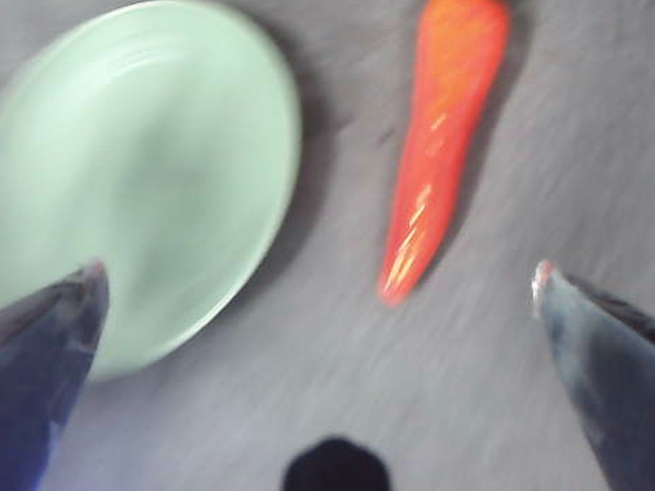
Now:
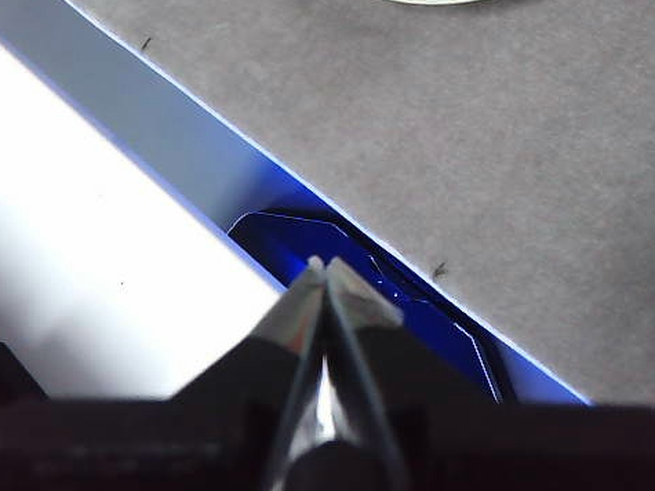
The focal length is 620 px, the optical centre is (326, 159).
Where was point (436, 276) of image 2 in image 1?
out of view
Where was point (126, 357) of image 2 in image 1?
out of view
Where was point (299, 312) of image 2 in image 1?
on the gripper
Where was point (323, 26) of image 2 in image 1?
hidden
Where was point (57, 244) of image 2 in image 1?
out of view
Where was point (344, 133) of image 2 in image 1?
out of view
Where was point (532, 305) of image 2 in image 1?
out of view
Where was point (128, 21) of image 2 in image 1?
out of view
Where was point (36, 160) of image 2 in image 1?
out of view
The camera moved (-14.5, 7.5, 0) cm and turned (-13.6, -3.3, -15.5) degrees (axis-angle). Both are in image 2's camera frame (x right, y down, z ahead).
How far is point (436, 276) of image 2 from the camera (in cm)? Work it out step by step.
In image 1: out of view, so can't triangulate
Depth ≈ 30.1 cm
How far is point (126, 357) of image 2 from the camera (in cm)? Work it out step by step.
In image 1: out of view, so can't triangulate
Depth ≈ 33.5 cm
